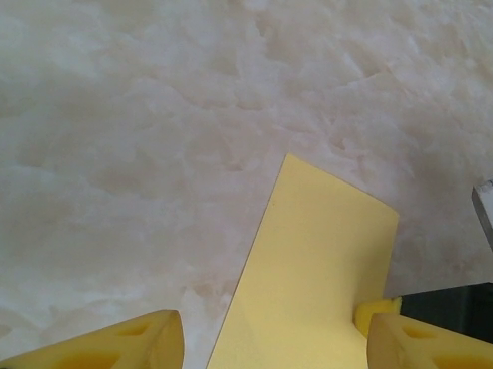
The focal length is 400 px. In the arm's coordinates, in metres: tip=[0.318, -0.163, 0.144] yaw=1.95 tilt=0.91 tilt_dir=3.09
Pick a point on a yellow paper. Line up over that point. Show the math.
Yellow paper: pixel (286, 364)
Where the gripper would land: (153, 329)
Gap right in the picture ≈ 0.077 m
Gap up in the picture ≈ -0.019 m
Picture right, in the arm's axes = (cos(yaw), sin(yaw)) = (cos(1.95), sin(1.95)) = (-0.370, 0.929)
Picture up, in the arm's axes = (-sin(yaw), cos(yaw)) = (-0.929, -0.370)
Move = gap right × picture right + gap up × picture up = 0.077 × (-0.370, 0.929) + (-0.019) × (-0.929, -0.370) = (-0.011, 0.079) m
Goal = tip + move = (0.318, -0.163) + (-0.011, 0.079) = (0.307, -0.084) m
Length of the move = √((-0.011)² + 0.079²) = 0.080 m
Lined up before moving (within 0.02 m)? 0.080 ≥ 0.02, so no
